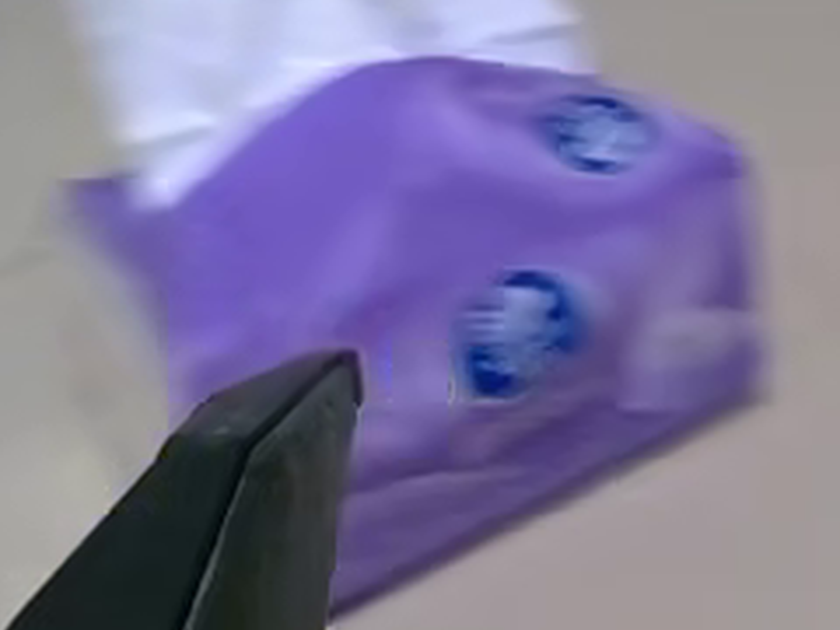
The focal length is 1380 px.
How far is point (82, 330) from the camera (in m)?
0.35
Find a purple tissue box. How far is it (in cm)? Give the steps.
Position in the image: (526, 250)
Opposite edges: (355, 76), (563, 492)
Span in the image = √((563 - 355)² + (492 - 76)²) = 465 px
Real span ≈ 9.0 cm
Depth = focal length · real span / span in the image = 1380 · 9.0 / 465 = 26.7 cm
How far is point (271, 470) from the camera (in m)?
0.10
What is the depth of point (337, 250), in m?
0.24
